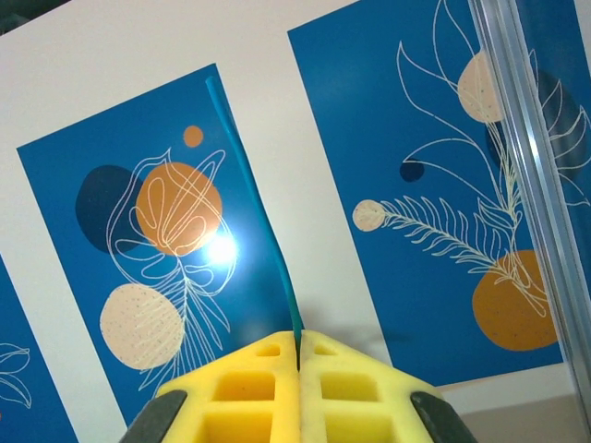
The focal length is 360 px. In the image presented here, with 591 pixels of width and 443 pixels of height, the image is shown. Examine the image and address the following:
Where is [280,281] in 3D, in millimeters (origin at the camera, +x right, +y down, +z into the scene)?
(-23, 102, 616)

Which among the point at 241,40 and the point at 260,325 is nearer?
the point at 241,40

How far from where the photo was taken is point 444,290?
0.569 meters

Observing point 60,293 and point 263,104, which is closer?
point 263,104

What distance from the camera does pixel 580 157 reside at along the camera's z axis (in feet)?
1.396

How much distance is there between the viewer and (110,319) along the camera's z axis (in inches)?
27.04

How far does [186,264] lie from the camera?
641 millimetres

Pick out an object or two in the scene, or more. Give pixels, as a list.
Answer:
- blue cable (255, 198)

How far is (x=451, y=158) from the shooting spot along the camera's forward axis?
53.7 cm

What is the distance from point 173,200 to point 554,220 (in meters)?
0.585

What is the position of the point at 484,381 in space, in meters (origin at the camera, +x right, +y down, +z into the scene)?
(0.308, 0.259, 0.581)

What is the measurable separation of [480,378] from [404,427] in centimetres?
63.5

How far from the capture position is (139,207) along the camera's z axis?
25.20 inches

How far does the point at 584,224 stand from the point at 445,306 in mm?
217

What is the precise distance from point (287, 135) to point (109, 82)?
324 mm

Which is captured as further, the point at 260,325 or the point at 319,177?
the point at 260,325

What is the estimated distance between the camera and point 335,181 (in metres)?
0.572

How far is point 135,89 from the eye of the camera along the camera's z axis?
60.9 cm
